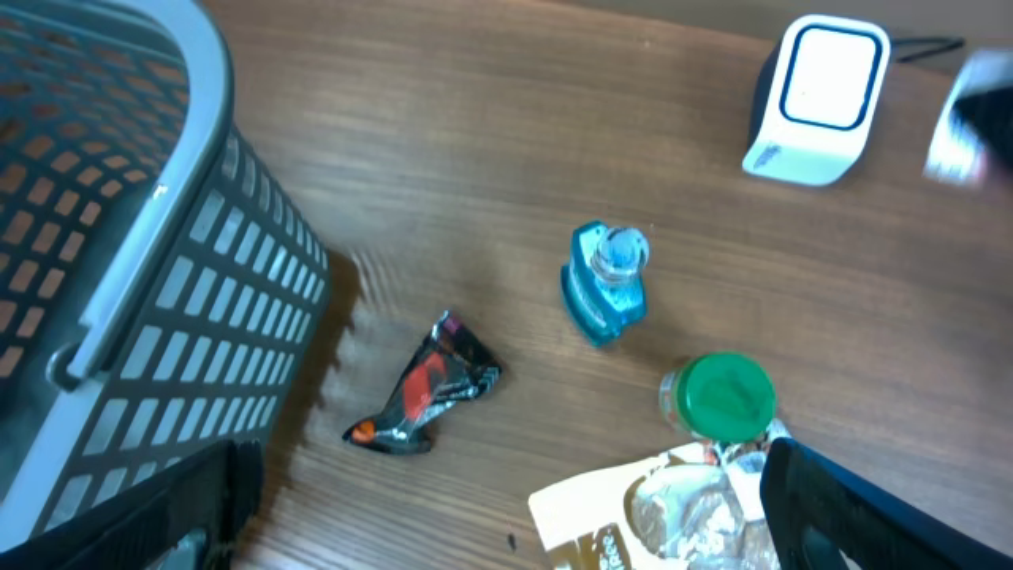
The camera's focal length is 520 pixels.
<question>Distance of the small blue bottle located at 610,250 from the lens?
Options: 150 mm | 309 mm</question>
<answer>309 mm</answer>
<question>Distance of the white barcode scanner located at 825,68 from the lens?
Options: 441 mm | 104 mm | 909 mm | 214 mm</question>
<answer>441 mm</answer>
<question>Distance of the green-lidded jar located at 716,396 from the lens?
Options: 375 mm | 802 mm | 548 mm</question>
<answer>375 mm</answer>
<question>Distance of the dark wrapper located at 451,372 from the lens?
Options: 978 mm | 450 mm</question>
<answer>450 mm</answer>
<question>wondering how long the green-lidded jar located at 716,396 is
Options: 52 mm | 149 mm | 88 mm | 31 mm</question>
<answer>88 mm</answer>
